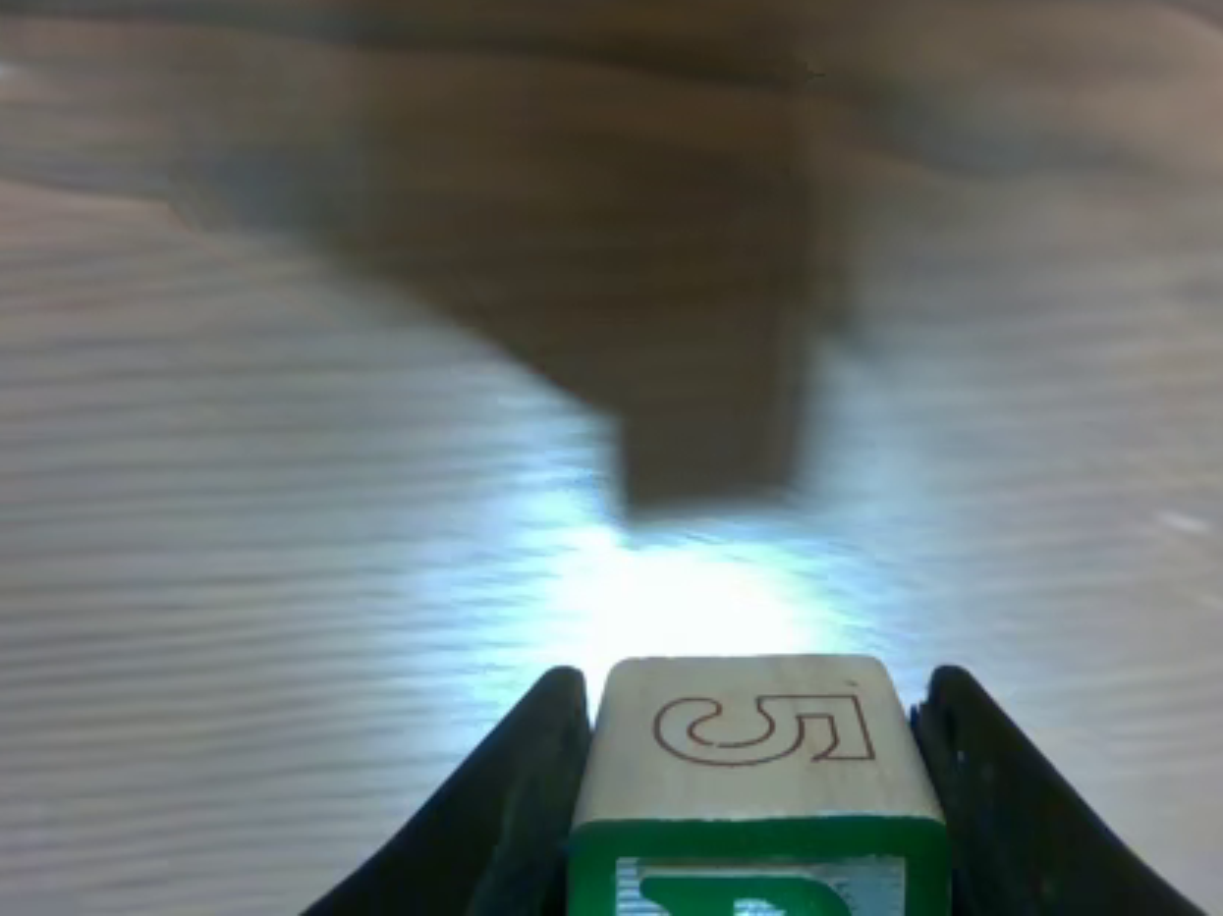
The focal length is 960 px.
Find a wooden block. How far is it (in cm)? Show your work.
Position in the image: (755, 802)
Endpoints: (584, 786), (929, 786)
Apparent span = 929 - 584 = 345 px
True span ≈ 2.7 cm
Distance = focal length · true span / apparent span = 960 · 2.7 / 345 = 7.5 cm
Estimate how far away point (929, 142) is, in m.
0.12
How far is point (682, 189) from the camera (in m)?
0.12
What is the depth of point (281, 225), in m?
0.11
